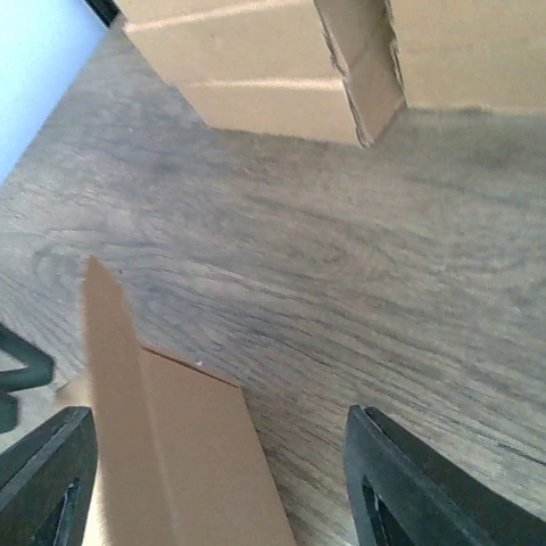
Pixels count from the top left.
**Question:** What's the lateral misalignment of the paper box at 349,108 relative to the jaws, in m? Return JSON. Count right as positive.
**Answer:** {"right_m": 0.090}

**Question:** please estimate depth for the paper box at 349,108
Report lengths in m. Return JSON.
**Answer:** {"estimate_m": 0.305}

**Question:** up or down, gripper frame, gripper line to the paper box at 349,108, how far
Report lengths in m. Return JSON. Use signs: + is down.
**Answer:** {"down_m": -0.045}

